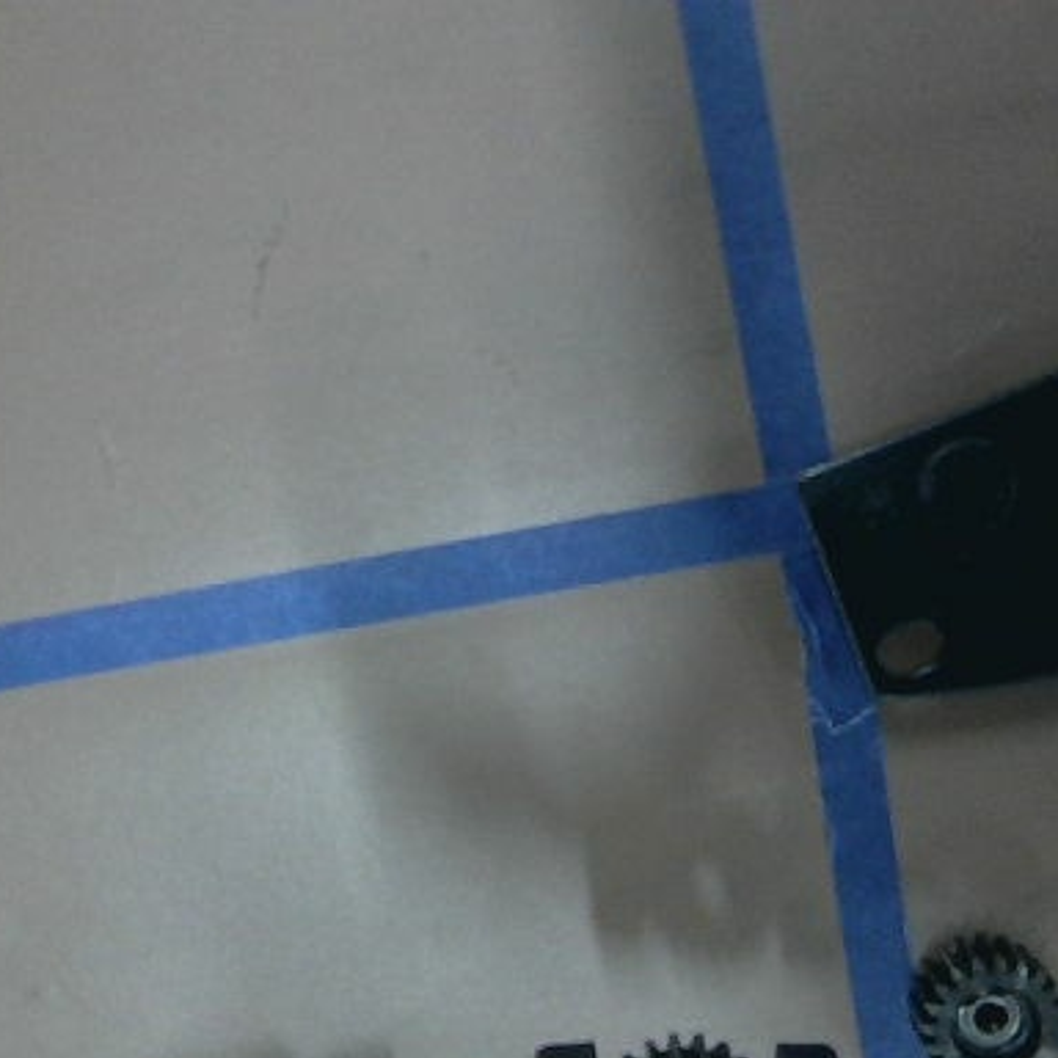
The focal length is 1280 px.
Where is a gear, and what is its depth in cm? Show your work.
Position in the image: (984, 1004)
Edges: (927, 1046), (1053, 983)
Apparent size = √((1053 - 927)² + (1046 - 983)²) = 141 px
True size ≈ 2.1 cm
Distance from the camera = focal length × true size / apparent size = 1280 × 2.1 / 141 = 19.1 cm
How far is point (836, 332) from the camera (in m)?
0.18
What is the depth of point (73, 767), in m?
0.20
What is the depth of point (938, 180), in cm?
18.0
